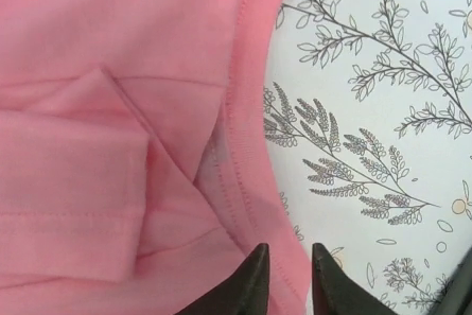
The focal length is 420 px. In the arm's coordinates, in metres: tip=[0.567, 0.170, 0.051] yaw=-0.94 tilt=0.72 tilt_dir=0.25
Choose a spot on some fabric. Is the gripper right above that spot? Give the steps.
Fabric: pixel (115, 193)
Where the gripper would land: (266, 226)
Error right in the image ≈ -0.058 m
Error up in the image ≈ 0.020 m
Image right, in the arm's axes = (cos(yaw), sin(yaw)) = (cos(-0.94), sin(-0.94)) = (0.590, -0.808)
Image up, in the arm's axes = (-sin(yaw), cos(yaw)) = (0.808, 0.590)
Move = error right × image right + error up × image up = -0.058 × (0.590, -0.808) + 0.020 × (0.808, 0.590) = (-0.018, 0.059) m
Goal = tip + move = (0.567, 0.170) + (-0.018, 0.059) = (0.549, 0.229) m
Length of the move = √((-0.018)² + 0.059²) = 0.062 m
Lined up (within 0.02 m)? 0.062 ≥ 0.02, so no
